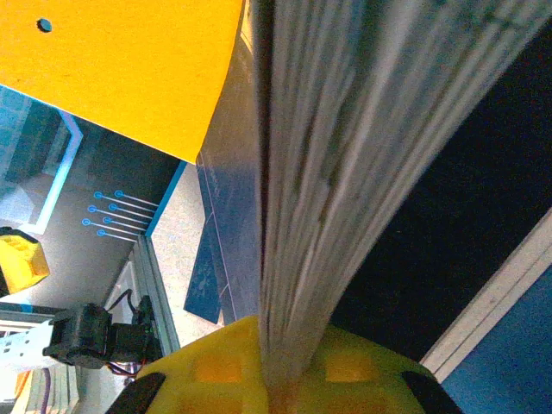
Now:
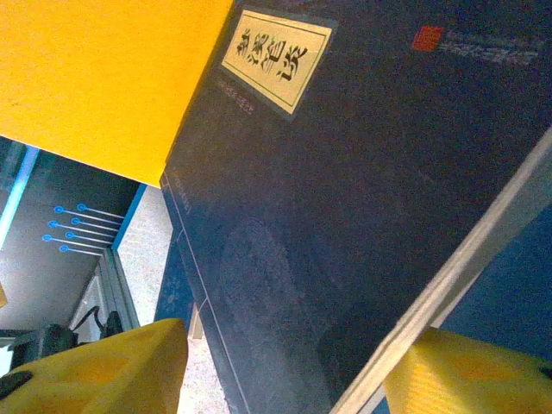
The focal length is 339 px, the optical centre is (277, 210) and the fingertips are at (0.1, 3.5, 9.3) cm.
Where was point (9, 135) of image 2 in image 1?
[61, 106]
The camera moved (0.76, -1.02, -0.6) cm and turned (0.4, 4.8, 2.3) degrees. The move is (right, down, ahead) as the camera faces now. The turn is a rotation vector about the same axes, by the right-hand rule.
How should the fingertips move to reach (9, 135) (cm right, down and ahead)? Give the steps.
Same point in image 1: (61, 106)
Lens distortion: small
Without the rotation = (61, 106) rotated by (-0.4, -4.8, -2.3) degrees = (15, 112)
Parallax in y = 112 - 135 = -23 px
Pixels from centre = 112 - 210 = -98 px
Depth = (focal length * move down - pixels from centre * move ahead) / parallax = (339 * (-1.02) - (-98) * (-0.6)) / (-23) = (-345.78 - 58.8) / (-23) = -404.58 / (-23) = 17.6 cm
Right of the camera: about -14.1 cm
Down from the camera: about -3.9 cm
From the fingertips = (right, down, depth) - fingertips = (-14.1, -3.9, 17.6) - (0.1, 3.5, 9.3) = (-14.2, -7.4, 8.3) cm
Between the fingers? no
